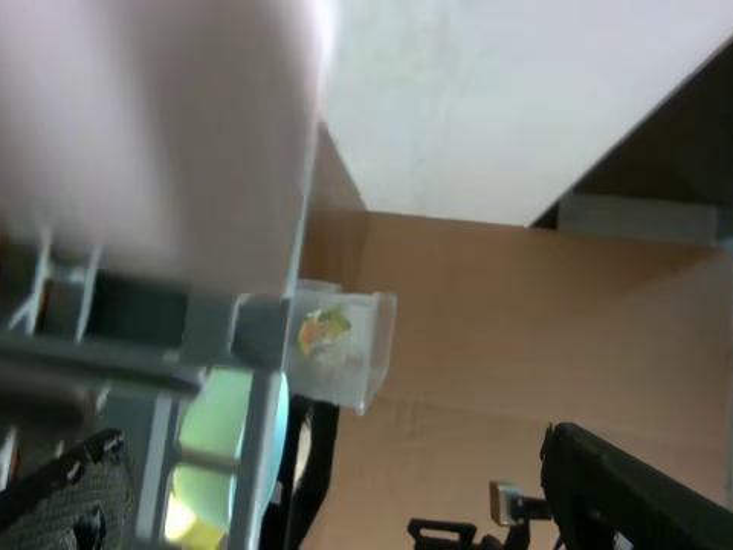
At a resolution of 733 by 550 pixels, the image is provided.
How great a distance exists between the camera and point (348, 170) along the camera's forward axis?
2.769ft

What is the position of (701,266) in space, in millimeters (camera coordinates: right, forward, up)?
(686, 1060, 17)

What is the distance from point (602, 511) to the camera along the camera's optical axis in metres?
0.07

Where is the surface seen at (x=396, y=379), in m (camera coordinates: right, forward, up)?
(0.063, 1.105, -0.231)

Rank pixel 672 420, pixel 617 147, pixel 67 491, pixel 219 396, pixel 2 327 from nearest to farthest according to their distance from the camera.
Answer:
pixel 67 491 → pixel 2 327 → pixel 219 396 → pixel 617 147 → pixel 672 420

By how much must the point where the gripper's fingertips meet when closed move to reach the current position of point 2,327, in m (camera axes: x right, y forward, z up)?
(-0.114, 0.062, 0.016)

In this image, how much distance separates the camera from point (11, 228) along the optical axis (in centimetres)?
16.5

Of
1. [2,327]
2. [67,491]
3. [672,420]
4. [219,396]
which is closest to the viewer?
[67,491]

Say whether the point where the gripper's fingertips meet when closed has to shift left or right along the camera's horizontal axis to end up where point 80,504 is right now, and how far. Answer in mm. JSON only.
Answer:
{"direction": "left", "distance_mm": 37}

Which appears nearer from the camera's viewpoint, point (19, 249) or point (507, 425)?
point (19, 249)

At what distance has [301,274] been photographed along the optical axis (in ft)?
2.02

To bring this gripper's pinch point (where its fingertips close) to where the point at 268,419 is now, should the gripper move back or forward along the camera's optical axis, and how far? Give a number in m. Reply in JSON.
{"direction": "forward", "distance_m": 0.096}

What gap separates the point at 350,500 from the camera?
108.5cm

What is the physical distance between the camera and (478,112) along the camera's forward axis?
0.56 metres

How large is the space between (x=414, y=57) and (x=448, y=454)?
0.86 m

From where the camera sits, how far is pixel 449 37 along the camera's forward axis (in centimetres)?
41.8

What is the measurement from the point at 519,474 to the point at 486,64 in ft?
2.89

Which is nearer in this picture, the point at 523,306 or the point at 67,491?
the point at 67,491

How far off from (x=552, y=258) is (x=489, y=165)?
436 millimetres

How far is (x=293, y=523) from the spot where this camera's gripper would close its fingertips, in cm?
59.6

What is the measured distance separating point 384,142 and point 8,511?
66.5cm

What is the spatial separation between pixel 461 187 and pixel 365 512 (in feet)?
2.37

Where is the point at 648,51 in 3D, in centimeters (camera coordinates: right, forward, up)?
(22.6, 41.3, 18.1)

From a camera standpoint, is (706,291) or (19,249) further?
(706,291)

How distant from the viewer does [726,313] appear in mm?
1047

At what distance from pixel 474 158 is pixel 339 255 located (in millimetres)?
285

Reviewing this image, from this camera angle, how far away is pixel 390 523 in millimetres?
1071
